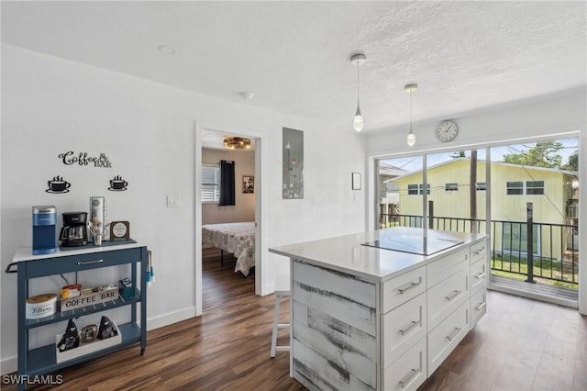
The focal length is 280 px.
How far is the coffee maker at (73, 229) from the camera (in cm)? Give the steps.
Opposite edges: (73, 211), (73, 247)
True span ≈ 26.6 cm
Apparent span = 247 - 211 = 36 px
Distance from the camera = focal length * true span / apparent span = 280 * 26.6 / 36 = 206.9 cm
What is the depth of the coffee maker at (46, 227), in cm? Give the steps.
Opposite edges: (44, 205), (44, 254)
True span ≈ 33.6 cm
Apparent span = 254 - 205 = 49 px
Distance from the camera = focal length * true span / apparent span = 280 * 33.6 / 49 = 192.0 cm
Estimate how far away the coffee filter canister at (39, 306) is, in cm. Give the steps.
Opposite edges: (25, 306), (56, 306)
True span ≈ 21.7 cm
Apparent span = 56 - 25 = 31 px
Distance from the camera = focal length * true span / apparent span = 280 * 21.7 / 31 = 196.0 cm
